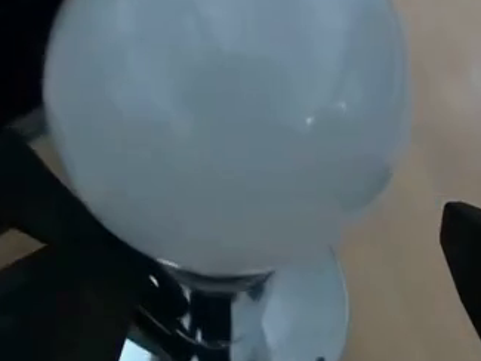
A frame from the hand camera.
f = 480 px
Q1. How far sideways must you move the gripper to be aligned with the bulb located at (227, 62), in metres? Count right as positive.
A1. -0.014

